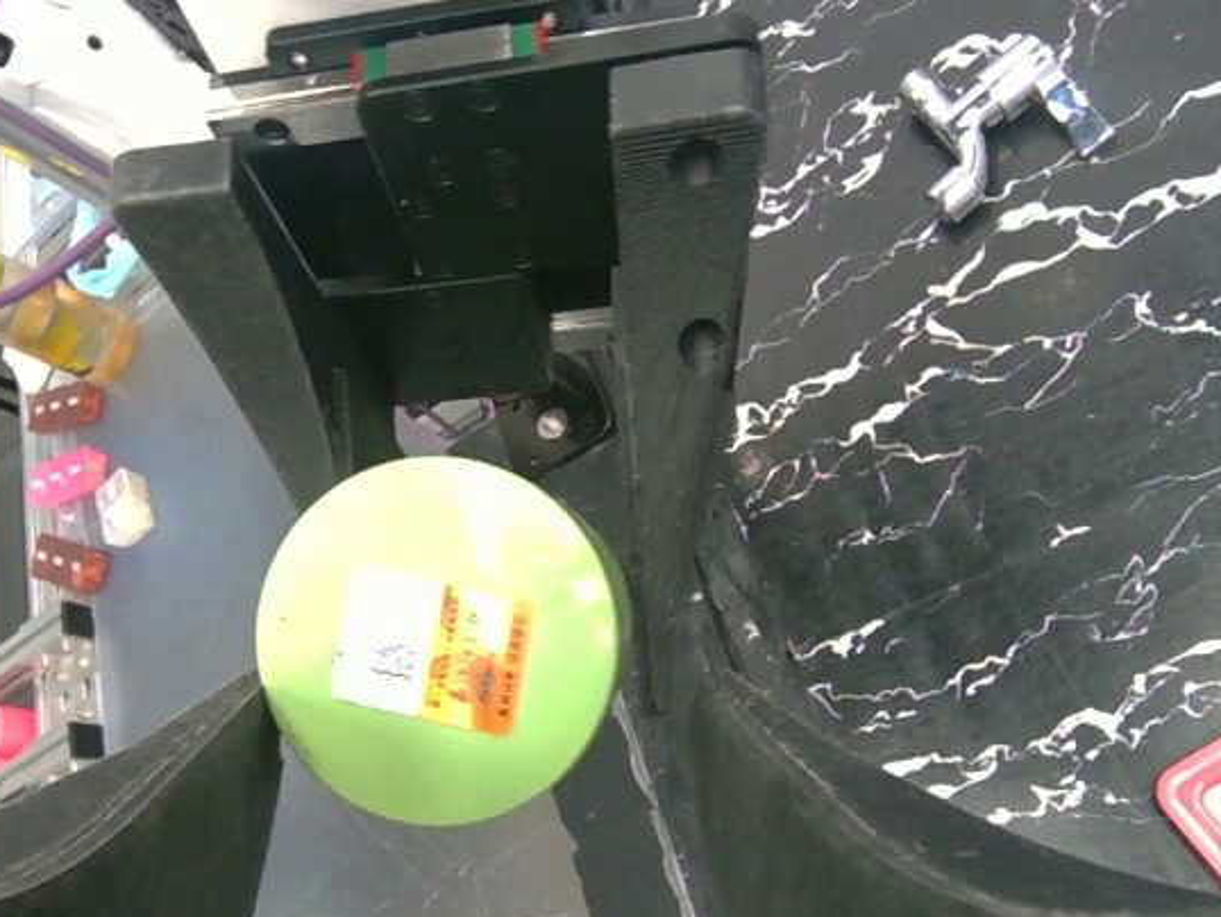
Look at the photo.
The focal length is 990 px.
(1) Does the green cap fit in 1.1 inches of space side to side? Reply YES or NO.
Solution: NO.
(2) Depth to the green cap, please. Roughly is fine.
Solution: About 5 inches.
